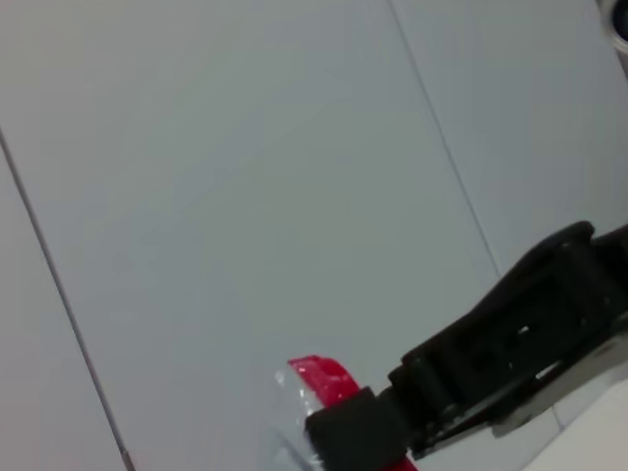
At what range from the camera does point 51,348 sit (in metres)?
0.398

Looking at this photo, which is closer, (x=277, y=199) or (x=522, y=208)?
(x=277, y=199)

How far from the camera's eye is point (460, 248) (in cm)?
63.6

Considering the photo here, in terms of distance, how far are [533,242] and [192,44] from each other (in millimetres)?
340

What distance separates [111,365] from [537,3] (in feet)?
1.848

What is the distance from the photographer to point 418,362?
17.8 centimetres

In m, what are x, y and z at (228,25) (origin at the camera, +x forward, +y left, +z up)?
(0.526, 0.053, 0.130)

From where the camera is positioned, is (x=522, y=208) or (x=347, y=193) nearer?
(x=347, y=193)

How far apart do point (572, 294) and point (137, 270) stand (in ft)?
0.990

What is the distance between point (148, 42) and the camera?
480mm

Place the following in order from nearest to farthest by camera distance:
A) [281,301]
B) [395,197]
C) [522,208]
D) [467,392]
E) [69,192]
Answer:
[467,392], [69,192], [281,301], [395,197], [522,208]

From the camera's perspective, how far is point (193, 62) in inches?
19.65

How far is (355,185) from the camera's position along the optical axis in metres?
0.573

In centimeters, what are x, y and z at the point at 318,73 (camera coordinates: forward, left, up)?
(57.3, -0.3, 10.9)

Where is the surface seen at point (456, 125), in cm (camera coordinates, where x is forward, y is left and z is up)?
(66.8, -11.0, 8.6)

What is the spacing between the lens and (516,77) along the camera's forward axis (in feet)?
2.447

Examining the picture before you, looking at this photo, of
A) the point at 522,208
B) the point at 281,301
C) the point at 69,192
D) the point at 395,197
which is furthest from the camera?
the point at 522,208

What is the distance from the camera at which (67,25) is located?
0.446 m

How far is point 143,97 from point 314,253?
144 millimetres

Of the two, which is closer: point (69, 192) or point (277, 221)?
point (69, 192)

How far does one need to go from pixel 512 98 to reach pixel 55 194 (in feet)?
1.448

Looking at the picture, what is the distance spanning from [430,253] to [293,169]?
132 mm

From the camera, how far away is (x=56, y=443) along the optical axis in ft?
1.279
